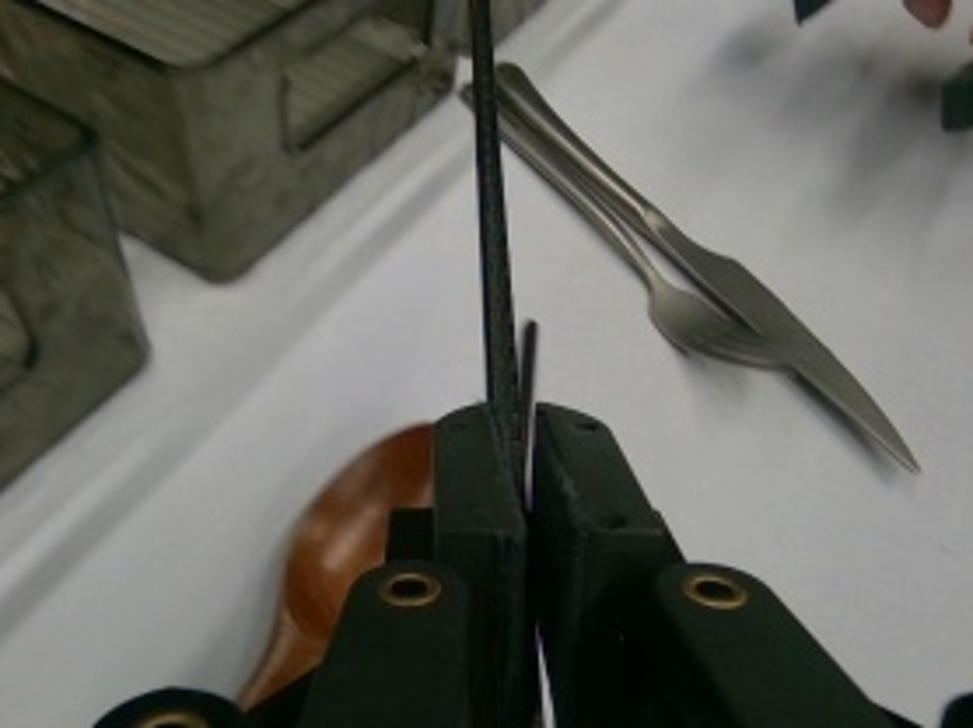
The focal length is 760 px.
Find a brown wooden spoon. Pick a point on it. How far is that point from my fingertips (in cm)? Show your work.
Where the fingertips would meet: pixel (512, 470), depth ≈ 11.4 cm
Brown wooden spoon: pixel (351, 516), depth ≈ 19.3 cm
Ahead = object depth - fingertip depth = 19.3 - 11.4 = 7.9 cm
Right of the fingertips ≈ -3.4 cm
Down from the fingertips ≈ 1.7 cm
Straight-line distance = √(ahead² + right² + down²) = √(7.9² + (-3.4)² + 1.7²) = 8.8 cm
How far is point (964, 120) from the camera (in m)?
0.264
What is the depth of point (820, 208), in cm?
30.7
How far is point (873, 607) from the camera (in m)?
0.211
